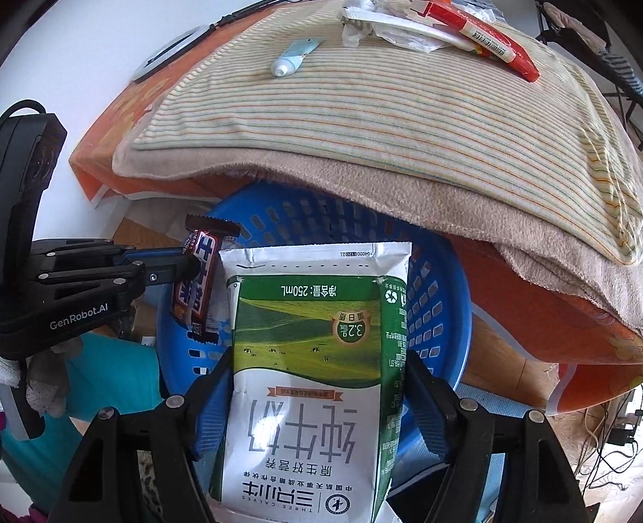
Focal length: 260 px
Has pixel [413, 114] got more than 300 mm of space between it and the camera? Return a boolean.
false
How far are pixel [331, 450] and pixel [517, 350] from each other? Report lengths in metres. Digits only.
0.312
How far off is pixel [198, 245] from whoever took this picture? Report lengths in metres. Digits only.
0.164
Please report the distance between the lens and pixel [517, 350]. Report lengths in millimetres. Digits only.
251
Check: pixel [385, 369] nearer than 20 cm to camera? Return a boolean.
true
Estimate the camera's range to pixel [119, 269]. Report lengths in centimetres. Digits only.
10.4
